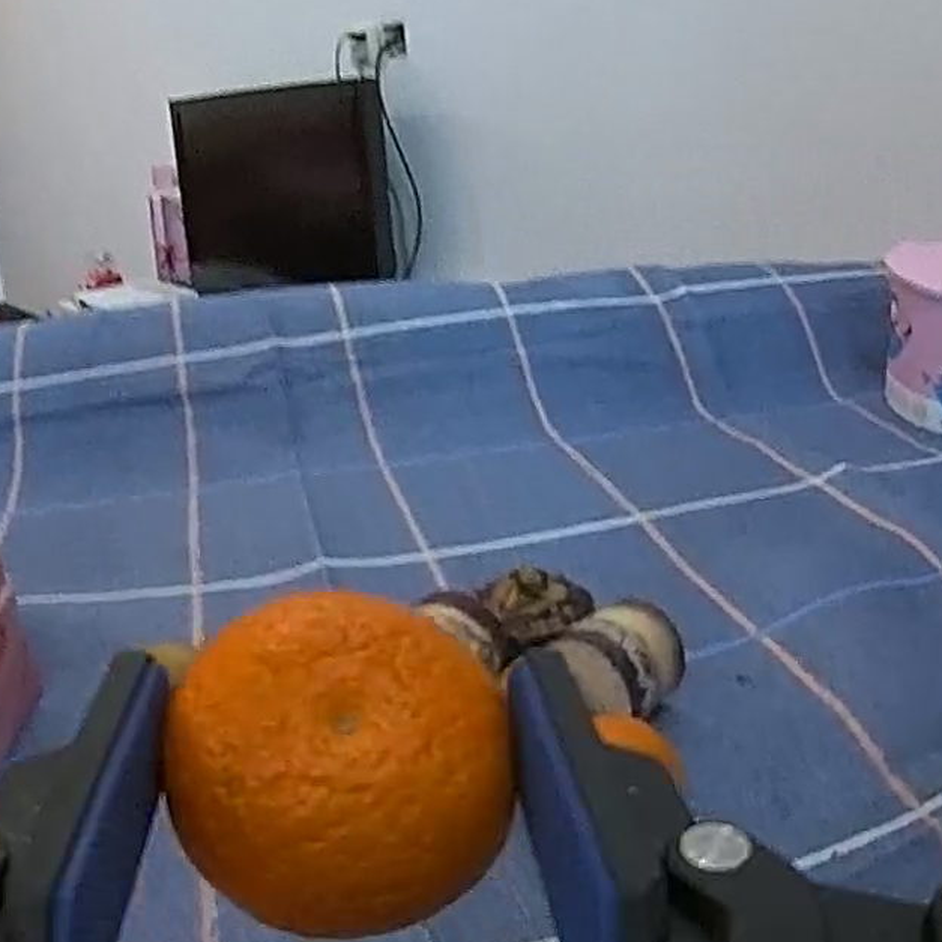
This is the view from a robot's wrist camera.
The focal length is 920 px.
Input: I'm curious how wide the orange at 332,739 is.
Output: around 4.1 cm
Input: How far does the camera sit from the orange at 332,739?
Output: around 10.0 cm
